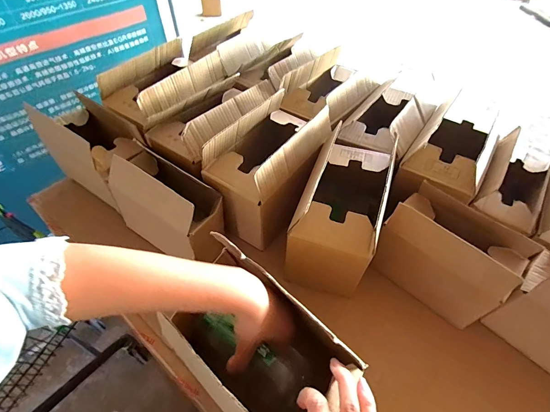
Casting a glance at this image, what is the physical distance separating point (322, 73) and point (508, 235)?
0.512m

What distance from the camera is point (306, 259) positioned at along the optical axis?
0.502m

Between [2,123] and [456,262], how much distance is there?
1103 mm

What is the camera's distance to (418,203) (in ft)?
1.757

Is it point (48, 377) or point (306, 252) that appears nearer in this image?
point (306, 252)

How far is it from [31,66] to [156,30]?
0.359 metres

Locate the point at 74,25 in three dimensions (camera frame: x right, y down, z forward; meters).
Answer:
(-0.529, -0.479, 0.823)

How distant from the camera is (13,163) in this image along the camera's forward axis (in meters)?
0.903

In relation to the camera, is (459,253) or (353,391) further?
(459,253)

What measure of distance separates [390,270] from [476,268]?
12.9 cm

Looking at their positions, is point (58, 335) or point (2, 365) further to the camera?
point (58, 335)

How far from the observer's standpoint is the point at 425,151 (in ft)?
1.820

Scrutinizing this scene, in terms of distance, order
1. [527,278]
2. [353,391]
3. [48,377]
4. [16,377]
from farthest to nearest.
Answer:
1. [48,377]
2. [16,377]
3. [527,278]
4. [353,391]

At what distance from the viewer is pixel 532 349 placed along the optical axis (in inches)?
20.81

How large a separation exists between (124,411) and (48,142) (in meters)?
0.984

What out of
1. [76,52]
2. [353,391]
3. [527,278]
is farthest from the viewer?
[76,52]

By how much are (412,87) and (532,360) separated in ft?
7.703

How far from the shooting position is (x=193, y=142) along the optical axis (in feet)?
1.802

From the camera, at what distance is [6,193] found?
0.939 meters

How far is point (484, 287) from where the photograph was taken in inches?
17.35

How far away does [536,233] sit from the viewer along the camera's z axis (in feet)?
1.654

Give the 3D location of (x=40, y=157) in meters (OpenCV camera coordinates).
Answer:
(-0.692, -0.144, 0.932)

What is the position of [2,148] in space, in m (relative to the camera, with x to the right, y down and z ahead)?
(-0.741, -0.158, 0.859)
